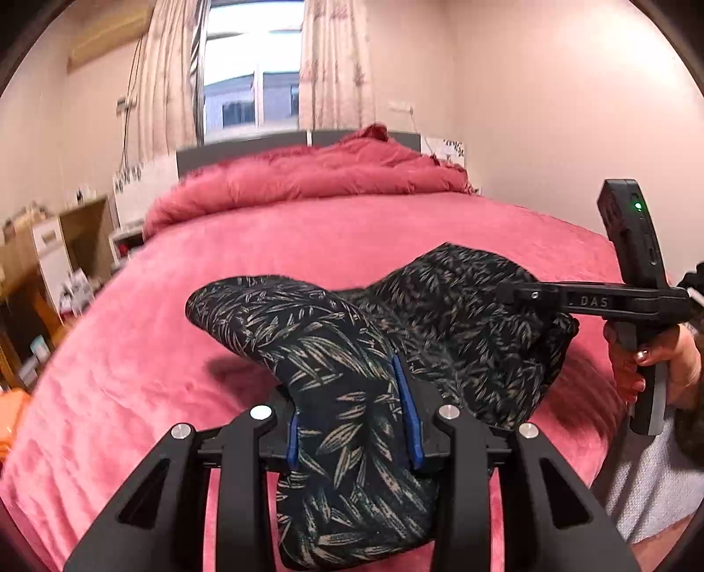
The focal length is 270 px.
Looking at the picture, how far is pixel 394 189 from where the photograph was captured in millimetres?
1242

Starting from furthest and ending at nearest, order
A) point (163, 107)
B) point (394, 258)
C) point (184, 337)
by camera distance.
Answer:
1. point (163, 107)
2. point (394, 258)
3. point (184, 337)

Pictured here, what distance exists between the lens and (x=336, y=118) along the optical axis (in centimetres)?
167.9

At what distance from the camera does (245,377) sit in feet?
0.79

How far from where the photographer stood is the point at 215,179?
100.1cm

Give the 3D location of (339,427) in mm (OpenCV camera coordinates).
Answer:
(-4, 42, 82)

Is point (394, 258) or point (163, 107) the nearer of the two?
point (394, 258)

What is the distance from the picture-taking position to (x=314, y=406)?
0.284ft

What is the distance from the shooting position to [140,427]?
16.9 centimetres

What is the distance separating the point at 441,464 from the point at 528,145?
2209 millimetres

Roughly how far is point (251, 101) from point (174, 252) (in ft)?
5.29

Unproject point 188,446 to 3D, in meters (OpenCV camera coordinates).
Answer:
(-0.047, 0.043, 0.059)

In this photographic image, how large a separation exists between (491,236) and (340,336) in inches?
28.55

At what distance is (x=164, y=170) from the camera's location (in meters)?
1.33

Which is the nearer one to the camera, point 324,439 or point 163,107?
point 324,439

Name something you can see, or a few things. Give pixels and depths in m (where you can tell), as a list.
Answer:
- black leaf-print fabric pants [440, 317]
- pink plush bed cover [352, 233]: 0.680 m

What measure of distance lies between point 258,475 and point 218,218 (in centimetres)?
105.6

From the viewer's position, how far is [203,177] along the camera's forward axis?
101.1 centimetres
